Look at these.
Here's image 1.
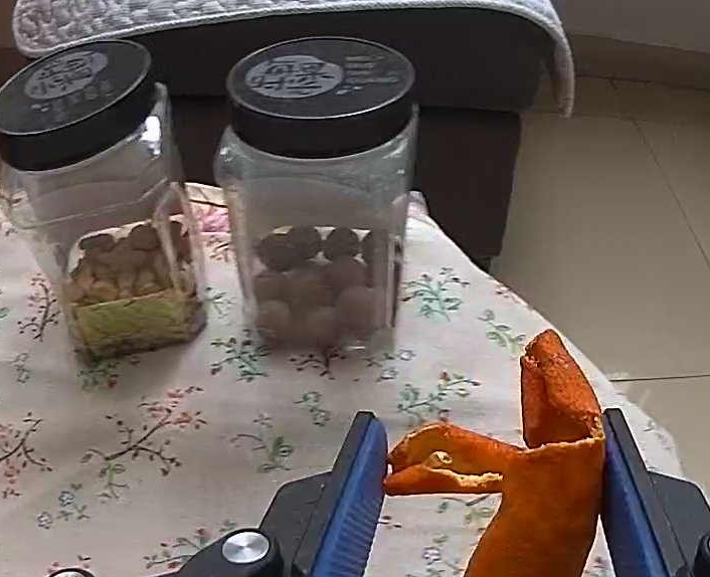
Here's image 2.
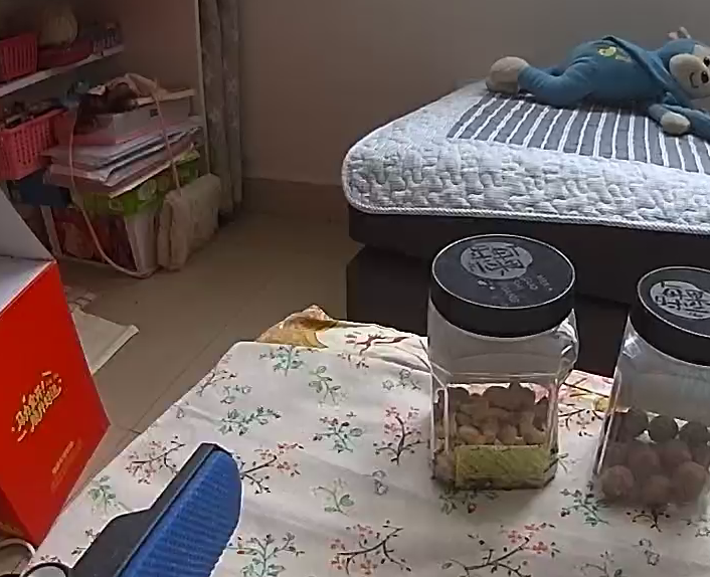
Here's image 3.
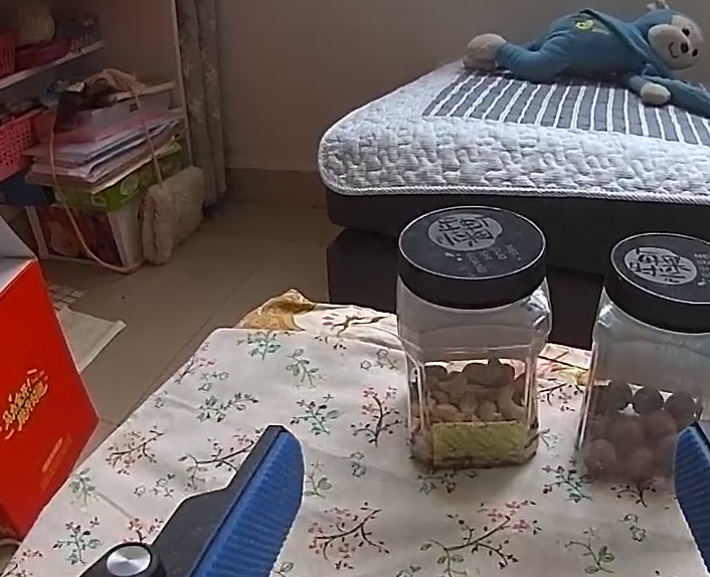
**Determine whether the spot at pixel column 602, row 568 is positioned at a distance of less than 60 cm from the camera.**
Yes

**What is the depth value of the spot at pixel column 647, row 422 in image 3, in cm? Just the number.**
36.2

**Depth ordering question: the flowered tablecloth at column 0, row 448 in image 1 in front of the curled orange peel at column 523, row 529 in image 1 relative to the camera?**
No

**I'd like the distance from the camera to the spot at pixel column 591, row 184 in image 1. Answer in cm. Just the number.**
90.9

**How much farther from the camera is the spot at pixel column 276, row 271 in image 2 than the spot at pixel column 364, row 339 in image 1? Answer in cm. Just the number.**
92.2

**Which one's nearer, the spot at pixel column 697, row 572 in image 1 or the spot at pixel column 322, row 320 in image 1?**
spot at pixel column 697, row 572 in image 1

